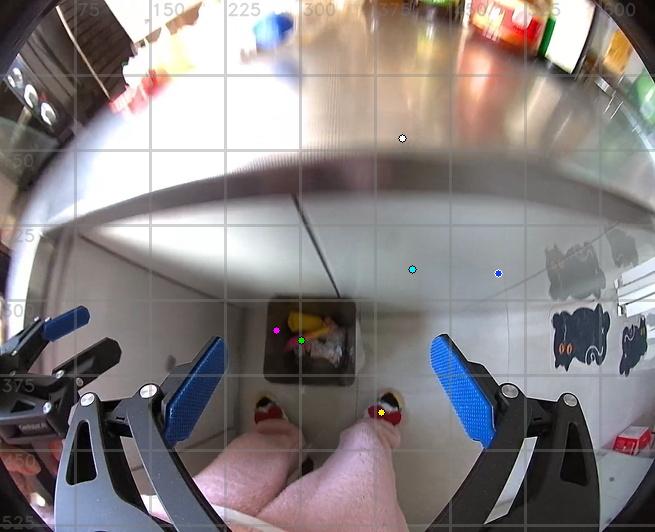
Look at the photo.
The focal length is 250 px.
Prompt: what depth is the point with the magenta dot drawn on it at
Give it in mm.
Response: 582 mm.

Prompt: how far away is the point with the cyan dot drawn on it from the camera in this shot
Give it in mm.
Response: 344 mm.

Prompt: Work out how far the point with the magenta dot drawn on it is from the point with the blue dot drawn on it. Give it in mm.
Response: 487 mm.

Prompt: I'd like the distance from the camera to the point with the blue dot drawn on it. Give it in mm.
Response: 347 mm.

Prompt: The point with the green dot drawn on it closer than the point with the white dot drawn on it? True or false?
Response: False.

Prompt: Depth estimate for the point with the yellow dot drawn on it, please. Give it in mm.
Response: 704 mm.

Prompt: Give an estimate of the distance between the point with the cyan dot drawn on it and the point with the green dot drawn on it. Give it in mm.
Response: 396 mm.

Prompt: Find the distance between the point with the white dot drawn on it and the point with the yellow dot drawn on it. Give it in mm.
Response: 808 mm.

